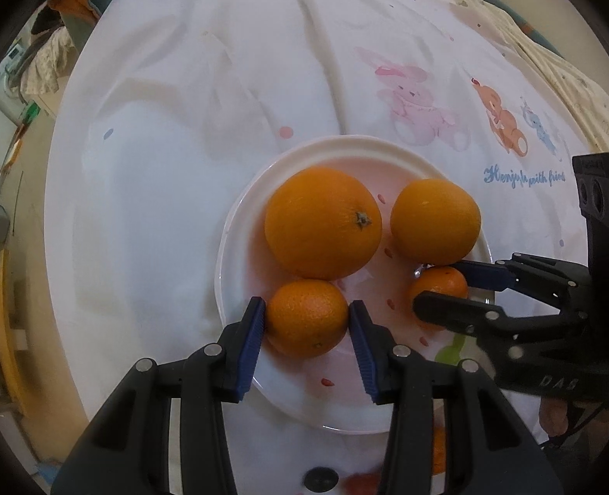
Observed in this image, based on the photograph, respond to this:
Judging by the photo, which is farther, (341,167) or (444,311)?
(341,167)

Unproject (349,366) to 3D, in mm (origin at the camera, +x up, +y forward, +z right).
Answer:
(-76, 138, 29)

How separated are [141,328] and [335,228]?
0.116 metres

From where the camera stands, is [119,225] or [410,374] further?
[119,225]

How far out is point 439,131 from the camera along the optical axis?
0.630 feet

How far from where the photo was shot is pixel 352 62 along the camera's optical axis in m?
0.194

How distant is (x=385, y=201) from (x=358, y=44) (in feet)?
0.710

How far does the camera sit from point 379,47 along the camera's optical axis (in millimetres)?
213

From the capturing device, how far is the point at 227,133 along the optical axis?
0.156m

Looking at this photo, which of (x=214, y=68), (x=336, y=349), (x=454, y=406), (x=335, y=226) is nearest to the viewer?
(x=454, y=406)

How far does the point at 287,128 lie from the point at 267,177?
0.055 metres

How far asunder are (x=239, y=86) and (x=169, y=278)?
161mm

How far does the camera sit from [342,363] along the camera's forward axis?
5.41 inches

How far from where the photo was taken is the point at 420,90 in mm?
203

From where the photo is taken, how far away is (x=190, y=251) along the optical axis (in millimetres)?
130

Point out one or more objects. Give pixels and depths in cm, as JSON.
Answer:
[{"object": "small orange", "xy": [307, 318], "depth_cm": 10.5}]

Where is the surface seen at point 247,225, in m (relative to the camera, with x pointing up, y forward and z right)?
(0.012, 0.131, -0.032)

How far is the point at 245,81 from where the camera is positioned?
166mm
